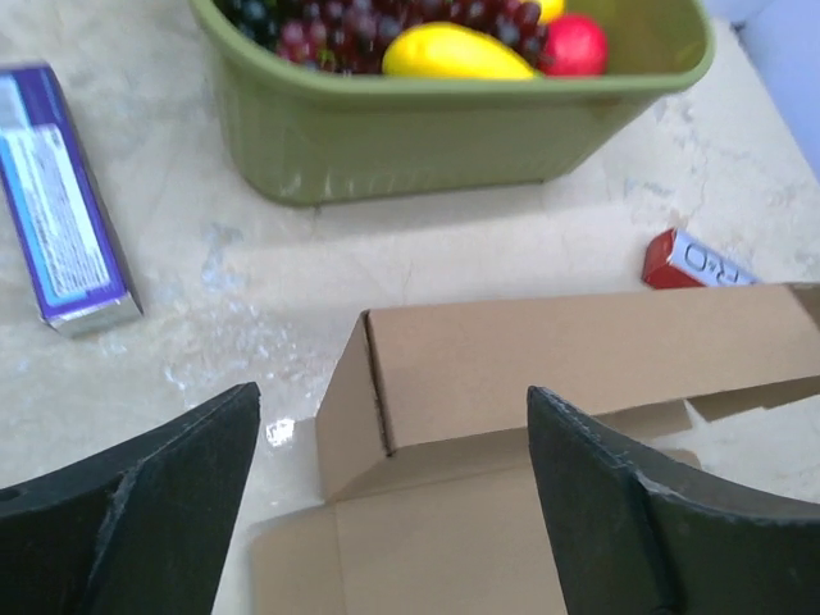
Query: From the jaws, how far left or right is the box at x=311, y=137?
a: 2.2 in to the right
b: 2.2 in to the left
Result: b
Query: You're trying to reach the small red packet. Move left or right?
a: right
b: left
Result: a
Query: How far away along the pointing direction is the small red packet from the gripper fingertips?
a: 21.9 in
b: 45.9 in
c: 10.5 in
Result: c
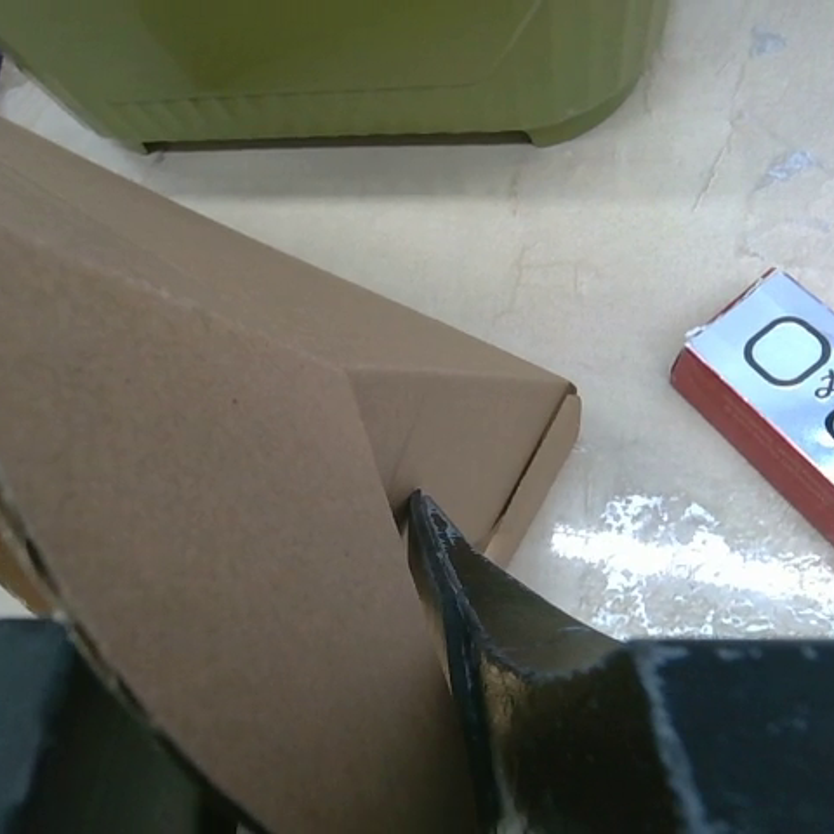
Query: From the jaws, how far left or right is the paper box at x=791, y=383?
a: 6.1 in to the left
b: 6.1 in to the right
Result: b
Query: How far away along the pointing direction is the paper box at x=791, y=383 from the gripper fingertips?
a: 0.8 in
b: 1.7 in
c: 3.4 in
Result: c
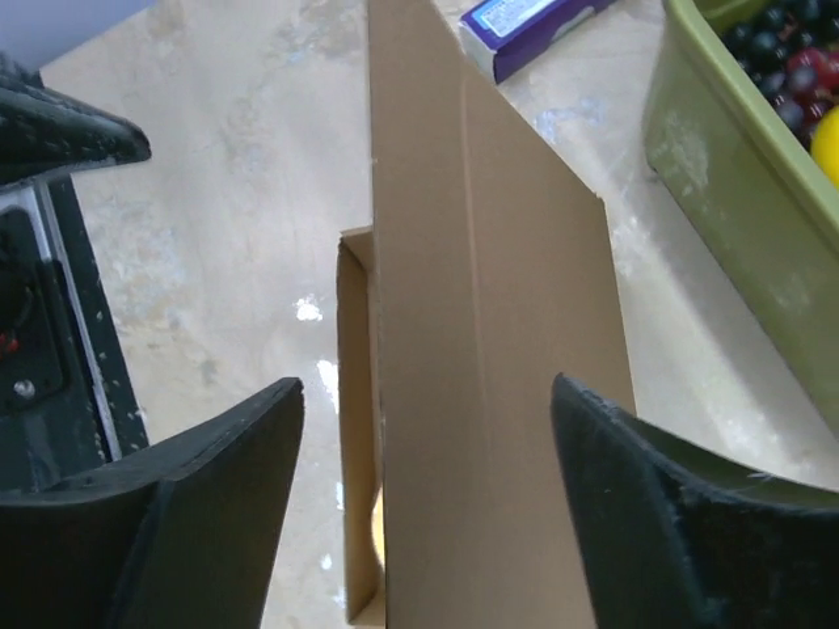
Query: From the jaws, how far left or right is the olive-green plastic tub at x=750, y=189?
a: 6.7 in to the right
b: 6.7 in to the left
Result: a
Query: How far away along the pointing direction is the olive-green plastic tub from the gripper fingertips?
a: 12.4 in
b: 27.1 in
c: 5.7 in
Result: c
